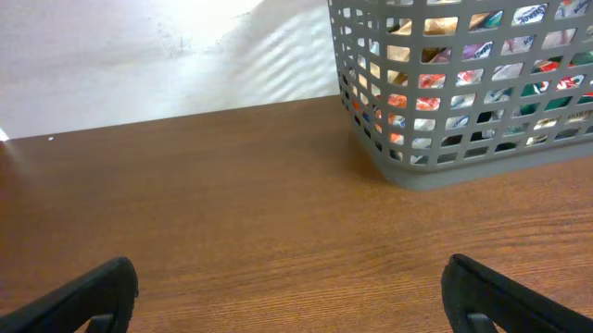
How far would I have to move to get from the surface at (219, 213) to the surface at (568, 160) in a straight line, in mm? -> 441 millimeters.
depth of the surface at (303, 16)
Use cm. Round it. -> 54 centimeters.
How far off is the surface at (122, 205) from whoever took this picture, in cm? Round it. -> 39 centimeters.
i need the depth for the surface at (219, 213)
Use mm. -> 365 millimeters.
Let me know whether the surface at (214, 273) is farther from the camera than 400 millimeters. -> No.
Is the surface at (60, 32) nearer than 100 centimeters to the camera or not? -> Yes.
